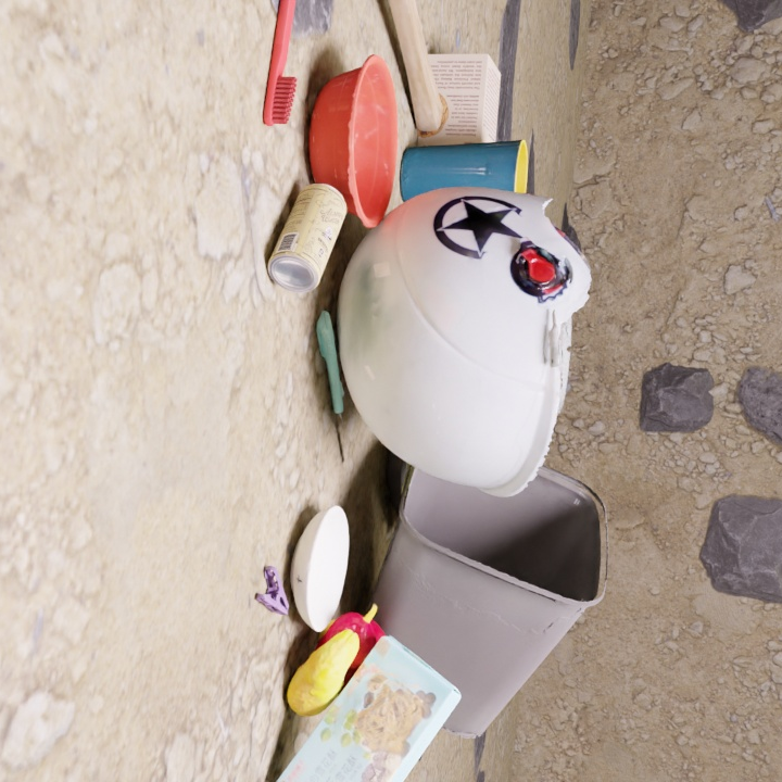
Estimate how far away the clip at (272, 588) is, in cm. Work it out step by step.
Edge pixels: (266, 565), (283, 615)
True size parallel to the image plane ≈ 4.0 cm
Size in pixels = √((283 - 266)² + (615 - 565)²) = 53 px
Focal length ≈ 1000 px
Depth = focal length · true size / size in pixels = 1000 · 4.0 / 53 = 75.5 cm
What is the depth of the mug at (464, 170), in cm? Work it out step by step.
Edge pixels: (400, 174), (528, 165)
True size parallel to the image plane ≈ 13.3 cm
Size in pixels = √((528 - 400)² + (174 - 165)²) = 128 px
Depth = focal length · true size / size in pixels = 1000 · 13.3 / 128 = 103.9 cm
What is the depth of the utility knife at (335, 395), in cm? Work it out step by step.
Edge pixels: (320, 313), (344, 460)
True size parallel to the image plane ≈ 13.0 cm
Size in pixels = √((344 - 320)² + (460 - 313)²) = 149 px
Depth = focal length · true size / size in pixels = 1000 · 13.0 / 149 = 87.2 cm
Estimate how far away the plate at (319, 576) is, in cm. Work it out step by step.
Edge pixels: (338, 505), (313, 631)
True size parallel to the image plane ≈ 10.7 cm
Size in pixels = √((338 - 313)² + (631 - 505)²) = 128 px
Depth = focal length · true size / size in pixels = 1000 · 10.7 / 128 = 83.6 cm
